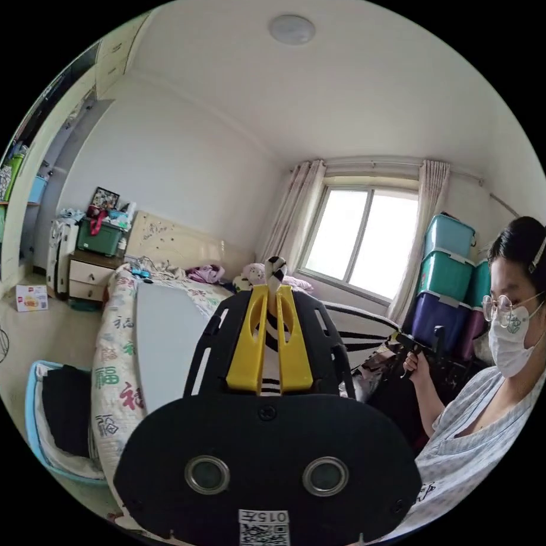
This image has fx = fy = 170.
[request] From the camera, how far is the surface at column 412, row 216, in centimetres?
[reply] It's about 158.5 centimetres away.
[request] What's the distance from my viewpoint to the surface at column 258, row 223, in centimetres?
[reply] Looks like 277.3 centimetres.
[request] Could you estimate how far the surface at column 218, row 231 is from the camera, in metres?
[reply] Roughly 2.303 metres from the viewpoint.
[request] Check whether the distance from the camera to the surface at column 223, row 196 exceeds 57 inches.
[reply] Yes
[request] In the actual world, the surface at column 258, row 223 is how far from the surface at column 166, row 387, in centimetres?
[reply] It comes to 268.2 centimetres.
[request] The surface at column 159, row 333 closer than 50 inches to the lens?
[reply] Yes
